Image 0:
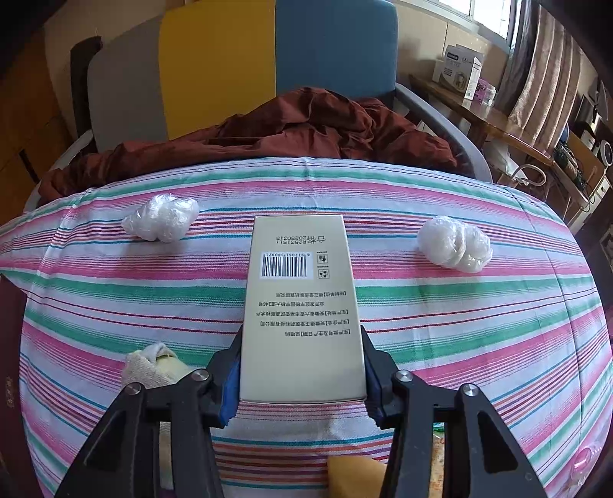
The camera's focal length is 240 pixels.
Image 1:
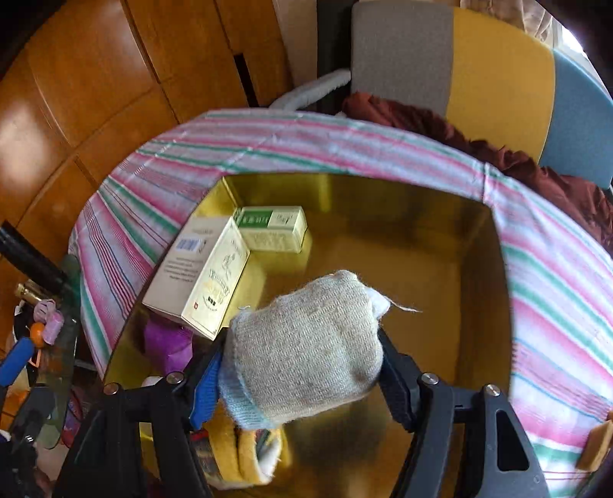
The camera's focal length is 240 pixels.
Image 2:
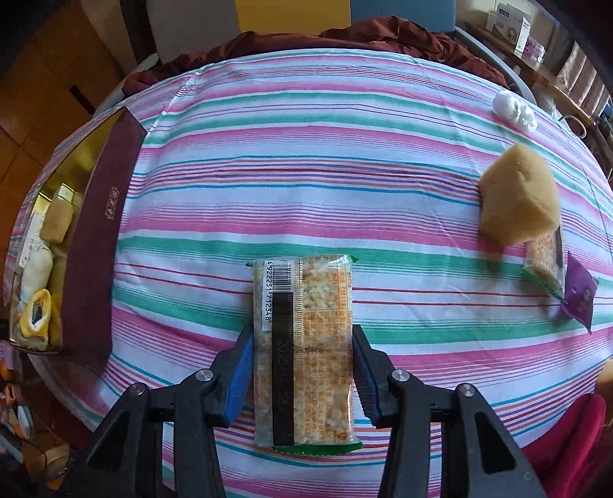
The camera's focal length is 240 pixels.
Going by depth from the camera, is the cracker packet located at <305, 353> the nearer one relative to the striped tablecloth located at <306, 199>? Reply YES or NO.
YES
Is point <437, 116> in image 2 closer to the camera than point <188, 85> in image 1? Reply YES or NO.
YES
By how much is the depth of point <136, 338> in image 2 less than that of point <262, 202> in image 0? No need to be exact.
7 centimetres
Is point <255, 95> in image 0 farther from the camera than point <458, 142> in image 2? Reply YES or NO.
YES
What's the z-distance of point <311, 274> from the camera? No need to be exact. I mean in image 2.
11 centimetres
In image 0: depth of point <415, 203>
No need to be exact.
21 centimetres
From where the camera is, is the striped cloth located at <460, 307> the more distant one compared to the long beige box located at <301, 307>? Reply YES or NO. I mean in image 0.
YES
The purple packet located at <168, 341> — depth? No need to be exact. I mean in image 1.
15 centimetres
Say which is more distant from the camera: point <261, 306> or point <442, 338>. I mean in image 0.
Point <442, 338>
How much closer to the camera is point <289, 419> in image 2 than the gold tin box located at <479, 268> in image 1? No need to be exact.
6 centimetres
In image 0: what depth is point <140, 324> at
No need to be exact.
14 centimetres
